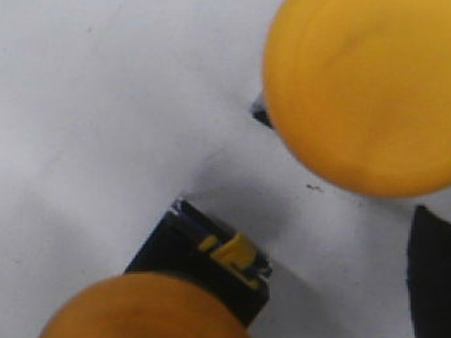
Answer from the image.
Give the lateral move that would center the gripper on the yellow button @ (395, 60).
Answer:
0.031 meters right.
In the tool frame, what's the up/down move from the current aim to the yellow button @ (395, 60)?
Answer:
0.048 meters up.
